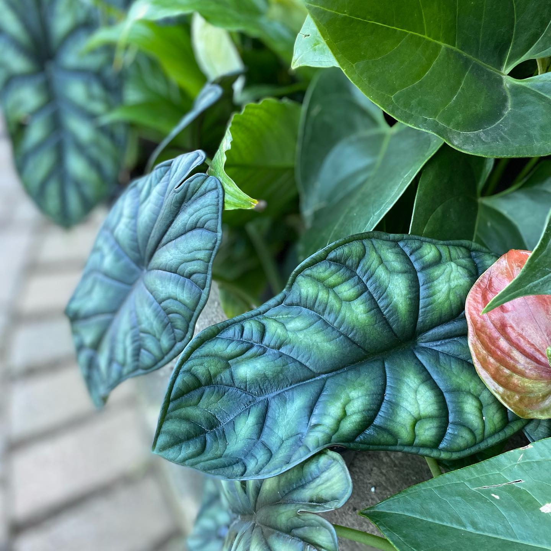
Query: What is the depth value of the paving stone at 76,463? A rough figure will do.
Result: Roughly 92 centimetres.
